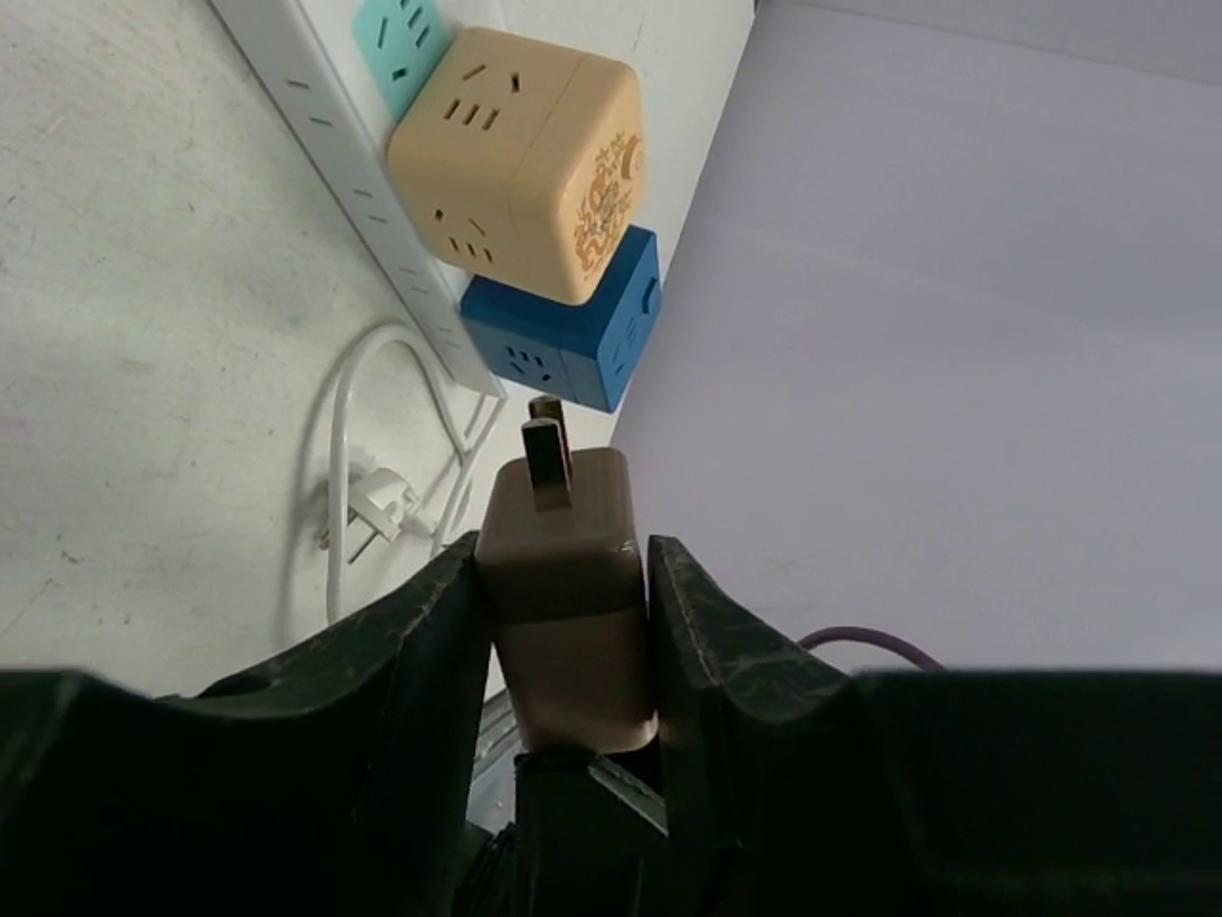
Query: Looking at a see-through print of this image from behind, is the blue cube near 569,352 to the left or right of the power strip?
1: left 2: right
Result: 1: left
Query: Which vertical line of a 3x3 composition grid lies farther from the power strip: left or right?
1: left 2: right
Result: 2: right
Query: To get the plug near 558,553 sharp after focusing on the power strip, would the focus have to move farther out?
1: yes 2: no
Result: 2: no
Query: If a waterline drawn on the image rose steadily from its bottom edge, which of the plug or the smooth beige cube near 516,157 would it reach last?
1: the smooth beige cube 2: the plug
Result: 1: the smooth beige cube
